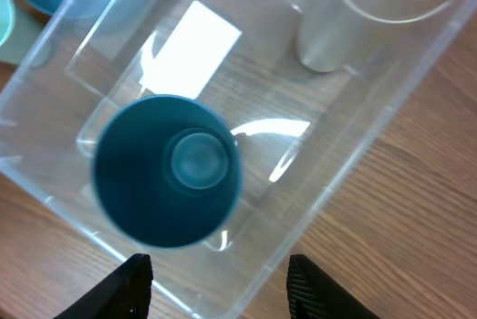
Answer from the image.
<question>Can you see if the container at (205, 50) is left of the fingertips?</question>
<answer>Yes</answer>
<question>From the fingertips, how far forward (along the gripper axis) is the container at (205, 50)? Spell it out.</question>
<answer>Thirteen inches</answer>
